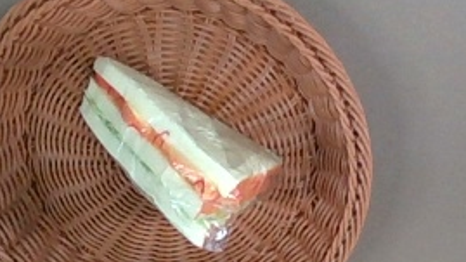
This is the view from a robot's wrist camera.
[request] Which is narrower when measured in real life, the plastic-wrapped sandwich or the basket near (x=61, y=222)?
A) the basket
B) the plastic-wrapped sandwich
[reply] B)
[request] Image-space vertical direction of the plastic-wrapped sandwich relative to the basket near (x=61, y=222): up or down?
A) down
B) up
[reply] B)
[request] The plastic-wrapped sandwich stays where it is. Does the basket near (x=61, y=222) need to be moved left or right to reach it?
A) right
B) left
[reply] A)
